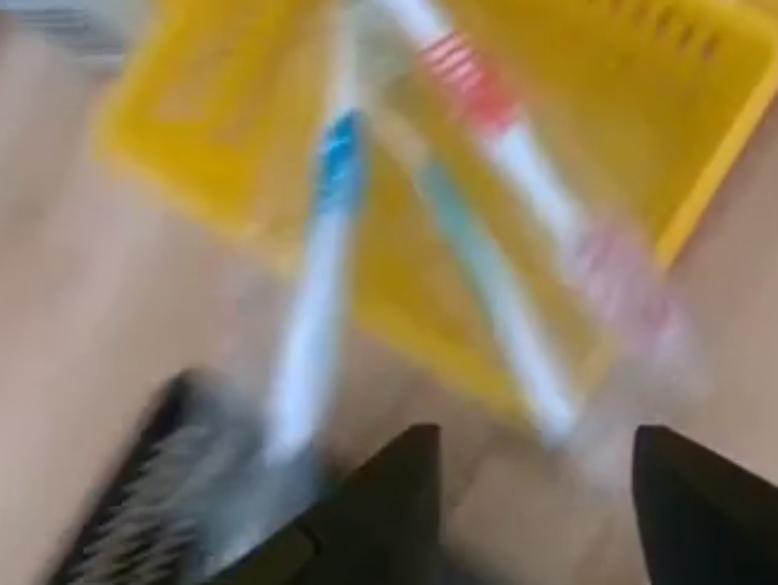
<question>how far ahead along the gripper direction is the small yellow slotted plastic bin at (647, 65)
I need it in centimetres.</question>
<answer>Looks like 12.8 centimetres.</answer>
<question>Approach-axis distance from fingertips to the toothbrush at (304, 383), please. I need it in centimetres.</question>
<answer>Looks like 6.5 centimetres.</answer>
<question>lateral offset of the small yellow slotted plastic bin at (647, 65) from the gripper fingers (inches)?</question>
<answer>It comes to 1.5 inches to the right.</answer>
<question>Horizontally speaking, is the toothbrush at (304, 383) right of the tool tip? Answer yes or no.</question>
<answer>no</answer>
